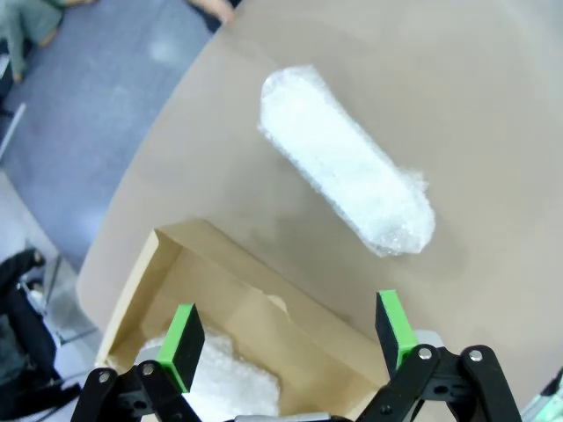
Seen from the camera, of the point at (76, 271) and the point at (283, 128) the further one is the point at (76, 271).
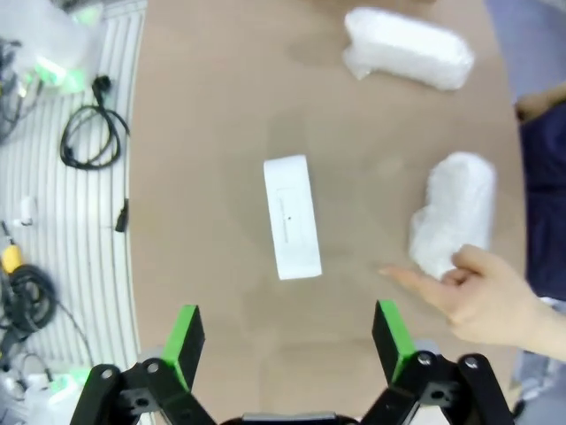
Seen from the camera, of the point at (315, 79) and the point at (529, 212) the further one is the point at (529, 212).
